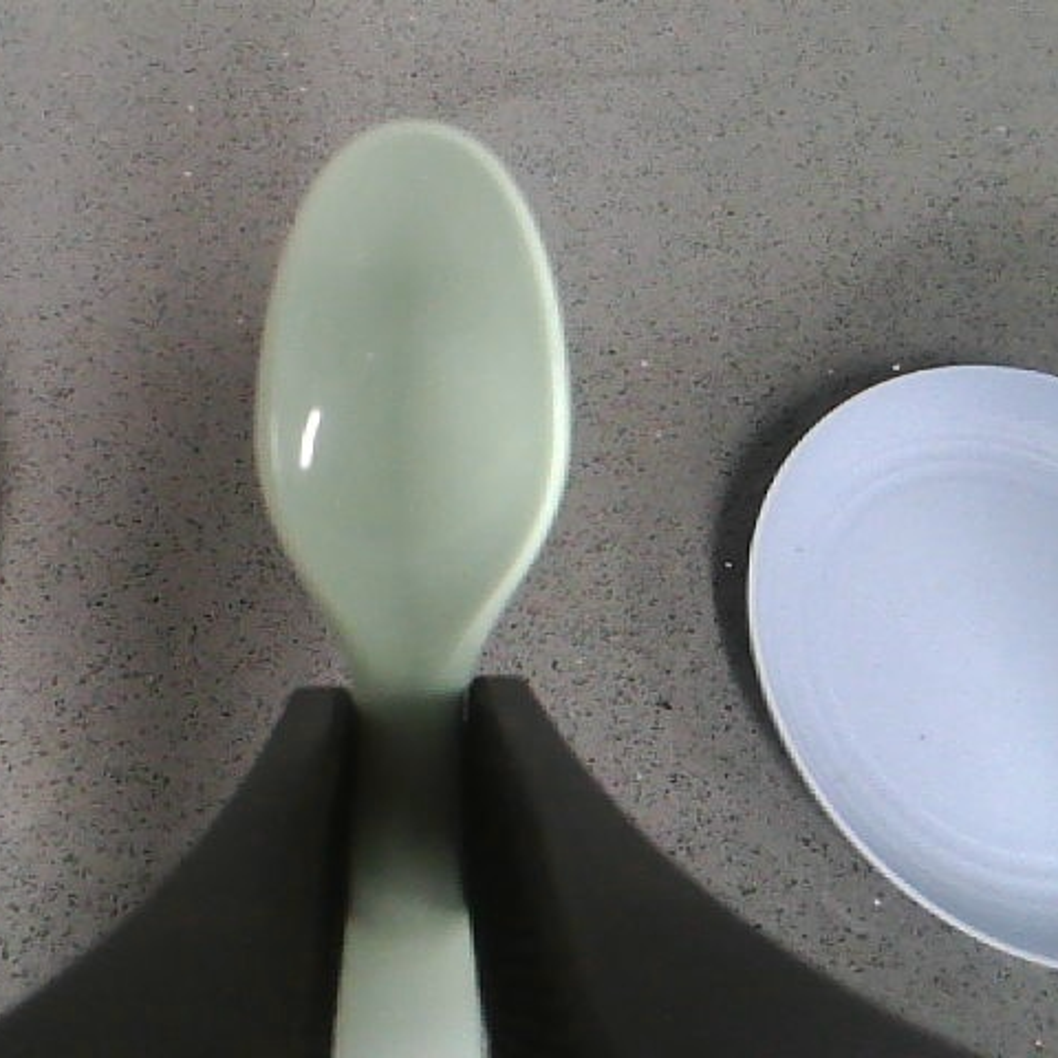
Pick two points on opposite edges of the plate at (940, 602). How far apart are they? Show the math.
True size ≈ 20.3 cm
Endpoints: (940, 369), (940, 915)
Size in the image = 915 − 369 = 546 px
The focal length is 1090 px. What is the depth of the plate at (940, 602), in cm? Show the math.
Depth = focal length × true size / size in the image = 1090 × 20.3 / 546 = 40.5 cm
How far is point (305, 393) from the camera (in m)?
0.129
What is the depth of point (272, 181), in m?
0.480
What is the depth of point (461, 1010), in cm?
12.0
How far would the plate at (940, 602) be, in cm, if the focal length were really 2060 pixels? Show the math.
Depth = focal length × true size / size in the image = 2060 × 20.3 / 546 = 76.6 cm
